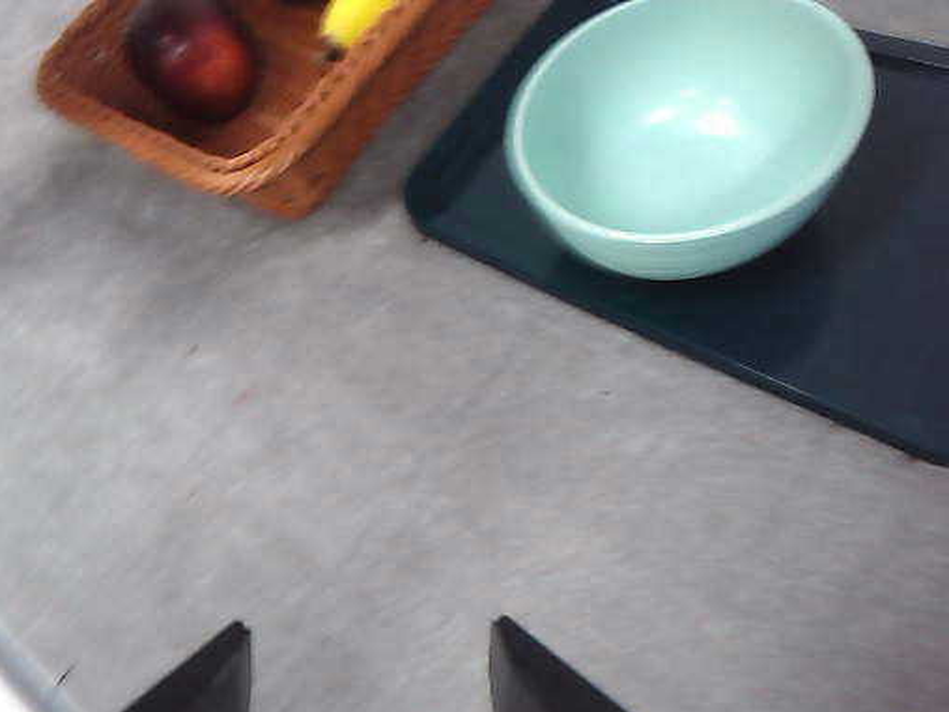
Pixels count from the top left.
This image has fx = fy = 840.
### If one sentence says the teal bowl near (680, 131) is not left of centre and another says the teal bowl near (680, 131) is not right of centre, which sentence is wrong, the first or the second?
the second

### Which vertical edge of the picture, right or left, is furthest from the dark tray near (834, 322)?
left

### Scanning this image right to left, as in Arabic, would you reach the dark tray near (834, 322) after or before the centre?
before

